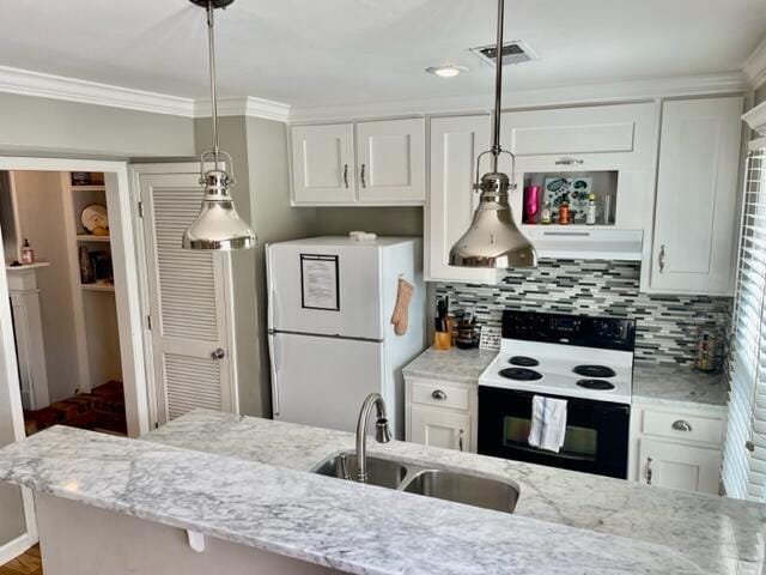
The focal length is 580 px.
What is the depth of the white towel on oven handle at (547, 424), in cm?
271.3
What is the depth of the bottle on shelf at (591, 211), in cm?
293.0
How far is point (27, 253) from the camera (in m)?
4.551
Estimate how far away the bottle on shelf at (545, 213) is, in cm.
306.8
